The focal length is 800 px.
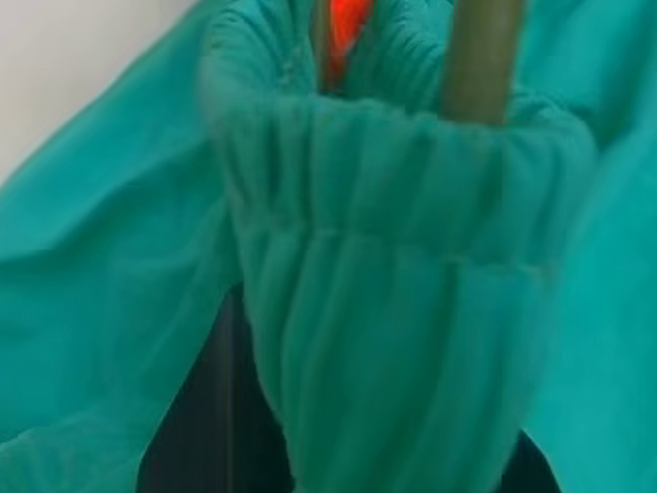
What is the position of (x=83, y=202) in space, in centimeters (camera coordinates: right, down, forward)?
(-4.1, -0.7, 13.1)

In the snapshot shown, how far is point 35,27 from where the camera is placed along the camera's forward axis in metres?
0.189

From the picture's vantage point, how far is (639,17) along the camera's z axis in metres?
0.165

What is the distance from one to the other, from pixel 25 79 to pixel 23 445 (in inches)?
4.20

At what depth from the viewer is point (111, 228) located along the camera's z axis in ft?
0.427

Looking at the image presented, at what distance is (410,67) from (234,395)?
38mm

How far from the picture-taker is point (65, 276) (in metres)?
0.127

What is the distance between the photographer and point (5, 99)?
0.589ft

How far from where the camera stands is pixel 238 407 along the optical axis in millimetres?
68

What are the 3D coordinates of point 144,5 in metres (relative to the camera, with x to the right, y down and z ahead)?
(-0.047, -0.061, 0.197)

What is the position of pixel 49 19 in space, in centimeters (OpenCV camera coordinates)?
(-6.9, -5.7, 19.0)

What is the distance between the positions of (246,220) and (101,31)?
0.496 feet

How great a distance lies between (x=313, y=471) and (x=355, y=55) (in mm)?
50

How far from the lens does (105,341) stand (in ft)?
0.398

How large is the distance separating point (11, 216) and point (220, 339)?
0.070 meters

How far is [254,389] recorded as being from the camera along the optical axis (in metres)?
0.069

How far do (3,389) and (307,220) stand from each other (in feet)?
0.279

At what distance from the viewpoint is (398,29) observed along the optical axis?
0.086m
